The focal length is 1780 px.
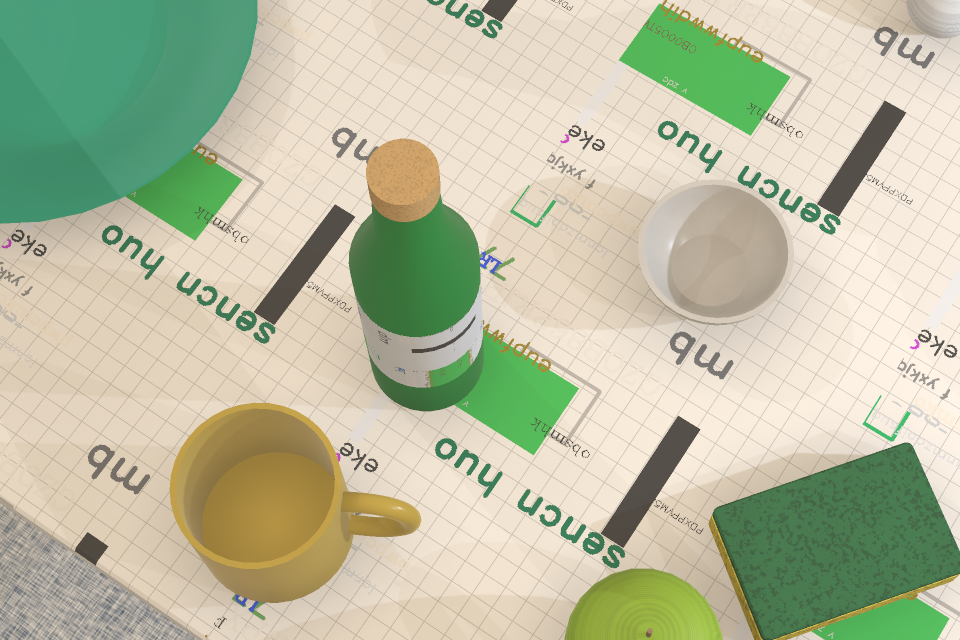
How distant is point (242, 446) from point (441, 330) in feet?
0.463

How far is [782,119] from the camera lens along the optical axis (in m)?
0.990

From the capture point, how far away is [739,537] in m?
0.883

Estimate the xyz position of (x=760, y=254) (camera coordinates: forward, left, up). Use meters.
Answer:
(0.952, -0.150, 0.035)

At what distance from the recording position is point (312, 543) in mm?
831

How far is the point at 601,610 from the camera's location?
83.3 centimetres

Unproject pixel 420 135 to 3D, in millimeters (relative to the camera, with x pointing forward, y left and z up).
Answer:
(991, 33, 102)

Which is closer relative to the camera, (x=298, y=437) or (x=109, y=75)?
(x=298, y=437)

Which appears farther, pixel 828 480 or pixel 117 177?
pixel 117 177

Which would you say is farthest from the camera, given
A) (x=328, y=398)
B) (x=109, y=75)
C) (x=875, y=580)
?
(x=109, y=75)

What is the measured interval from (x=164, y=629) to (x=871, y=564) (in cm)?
93.4

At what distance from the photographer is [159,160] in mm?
965

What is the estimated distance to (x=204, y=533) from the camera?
910mm

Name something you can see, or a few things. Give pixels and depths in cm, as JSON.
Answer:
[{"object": "bowl", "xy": [715, 252], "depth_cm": 95.9}, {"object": "sponge", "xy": [835, 544], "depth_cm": 88.0}]

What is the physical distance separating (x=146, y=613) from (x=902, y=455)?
3.118 feet

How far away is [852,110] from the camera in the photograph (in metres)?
0.992

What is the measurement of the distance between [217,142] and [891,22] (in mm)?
386

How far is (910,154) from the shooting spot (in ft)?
3.221
